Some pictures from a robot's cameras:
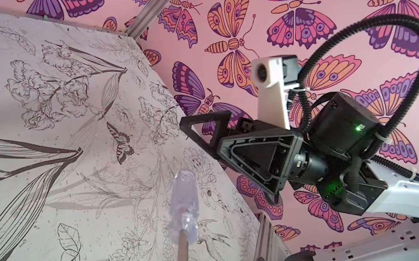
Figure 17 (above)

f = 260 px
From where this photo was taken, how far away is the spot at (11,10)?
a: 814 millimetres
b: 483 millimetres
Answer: b
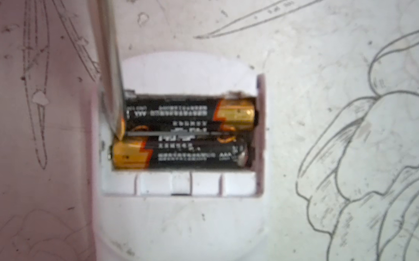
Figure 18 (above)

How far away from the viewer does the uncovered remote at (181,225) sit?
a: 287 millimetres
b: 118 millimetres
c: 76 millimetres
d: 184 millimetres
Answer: c
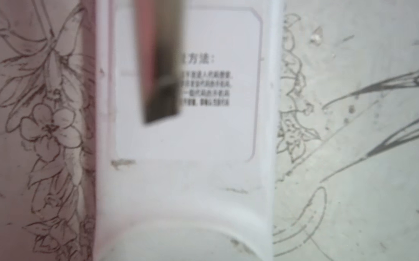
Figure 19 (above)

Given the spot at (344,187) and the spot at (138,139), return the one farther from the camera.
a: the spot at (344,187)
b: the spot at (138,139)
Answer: a
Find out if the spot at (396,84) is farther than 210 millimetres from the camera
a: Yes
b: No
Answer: b
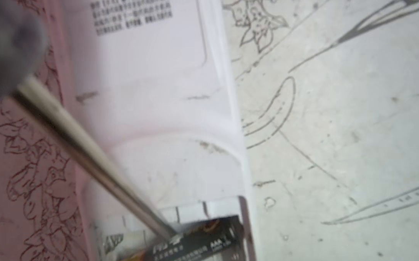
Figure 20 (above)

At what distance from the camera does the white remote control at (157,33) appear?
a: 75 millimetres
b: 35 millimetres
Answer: a
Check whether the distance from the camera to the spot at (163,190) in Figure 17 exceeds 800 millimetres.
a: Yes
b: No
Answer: b
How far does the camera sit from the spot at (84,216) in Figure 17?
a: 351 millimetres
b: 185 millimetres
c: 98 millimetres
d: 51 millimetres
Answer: a
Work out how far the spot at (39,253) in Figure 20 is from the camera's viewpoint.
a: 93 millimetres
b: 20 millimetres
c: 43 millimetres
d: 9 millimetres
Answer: a
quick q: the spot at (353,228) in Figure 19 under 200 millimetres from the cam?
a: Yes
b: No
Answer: a
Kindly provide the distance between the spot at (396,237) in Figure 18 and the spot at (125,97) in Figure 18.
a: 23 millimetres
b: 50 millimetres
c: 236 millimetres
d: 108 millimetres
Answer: d
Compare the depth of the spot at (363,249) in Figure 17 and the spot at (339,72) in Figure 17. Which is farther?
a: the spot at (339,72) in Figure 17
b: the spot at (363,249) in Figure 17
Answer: a
